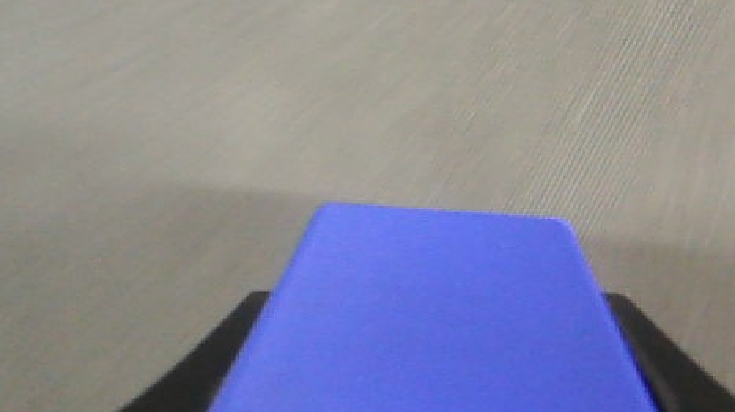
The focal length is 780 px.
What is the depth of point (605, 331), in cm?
9.6
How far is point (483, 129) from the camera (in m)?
0.24
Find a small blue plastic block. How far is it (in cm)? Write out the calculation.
Pixel: (435, 398)
Edge pixels: (225, 382), (641, 382)
Size in pixels = 641 - 225 = 416 px
Physical size ≈ 4.5 cm
Distance from the camera = focal length × physical size / size in pixels = 780 × 4.5 / 416 = 8.4 cm
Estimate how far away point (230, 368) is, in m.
0.09
